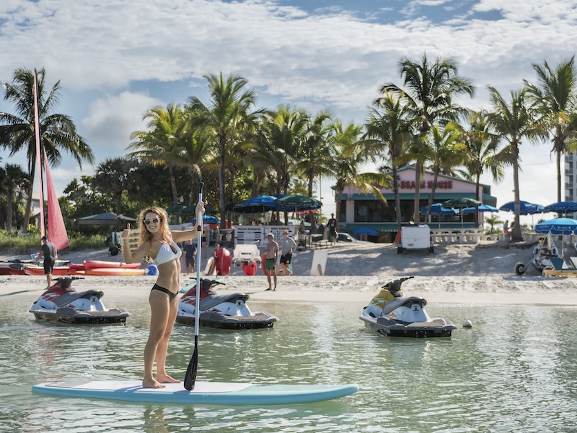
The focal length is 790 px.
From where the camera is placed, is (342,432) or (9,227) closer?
(342,432)

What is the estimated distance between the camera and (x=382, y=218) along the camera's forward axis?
5698 centimetres

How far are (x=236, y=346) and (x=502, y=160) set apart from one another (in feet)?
88.9

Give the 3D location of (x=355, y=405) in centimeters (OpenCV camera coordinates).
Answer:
(74, 208, 869)

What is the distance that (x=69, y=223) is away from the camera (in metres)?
58.5

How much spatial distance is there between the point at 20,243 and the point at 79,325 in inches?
1036

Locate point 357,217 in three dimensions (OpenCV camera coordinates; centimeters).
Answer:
(497, 8, 5725)

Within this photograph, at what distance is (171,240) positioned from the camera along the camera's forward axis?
8448 mm

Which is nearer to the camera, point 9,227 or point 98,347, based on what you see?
point 98,347

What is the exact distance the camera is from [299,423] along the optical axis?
7.84m

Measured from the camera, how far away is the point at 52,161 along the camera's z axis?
44.1 meters

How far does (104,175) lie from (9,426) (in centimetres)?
4910

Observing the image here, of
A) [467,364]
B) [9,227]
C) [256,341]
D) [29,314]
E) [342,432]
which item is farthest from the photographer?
[9,227]

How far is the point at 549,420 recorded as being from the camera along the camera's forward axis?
8.12 m

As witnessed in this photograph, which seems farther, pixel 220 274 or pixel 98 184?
pixel 98 184

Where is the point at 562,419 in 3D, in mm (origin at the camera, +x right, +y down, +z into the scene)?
(2830, 2099, 8158)

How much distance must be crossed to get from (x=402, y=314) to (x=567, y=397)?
5198 mm

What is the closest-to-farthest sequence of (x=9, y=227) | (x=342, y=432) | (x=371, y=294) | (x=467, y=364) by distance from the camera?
(x=342, y=432) → (x=467, y=364) → (x=371, y=294) → (x=9, y=227)

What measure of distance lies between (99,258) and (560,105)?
976 inches

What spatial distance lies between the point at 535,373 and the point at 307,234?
1185 inches

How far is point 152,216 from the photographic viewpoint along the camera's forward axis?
831 centimetres

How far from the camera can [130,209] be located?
5549 centimetres

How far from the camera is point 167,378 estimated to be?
902 cm
